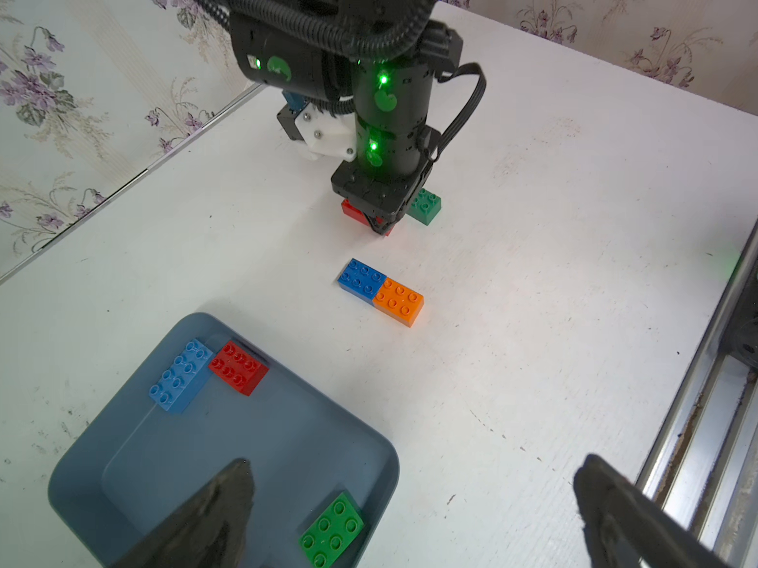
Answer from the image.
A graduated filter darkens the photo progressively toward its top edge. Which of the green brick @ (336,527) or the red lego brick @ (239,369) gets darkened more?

The red lego brick

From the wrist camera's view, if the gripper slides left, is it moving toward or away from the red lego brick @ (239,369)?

Toward

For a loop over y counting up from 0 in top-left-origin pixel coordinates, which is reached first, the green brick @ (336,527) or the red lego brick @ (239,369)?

The red lego brick

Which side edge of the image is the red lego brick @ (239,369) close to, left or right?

Left

